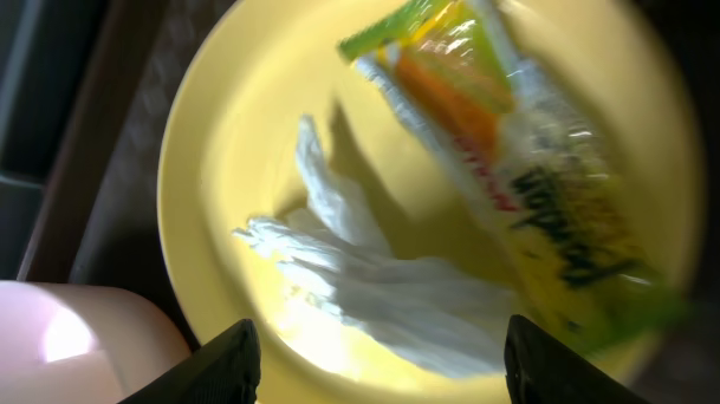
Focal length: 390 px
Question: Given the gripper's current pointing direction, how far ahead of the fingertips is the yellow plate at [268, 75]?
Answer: 92 mm.

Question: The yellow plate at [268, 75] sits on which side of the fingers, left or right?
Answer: I'd say left.

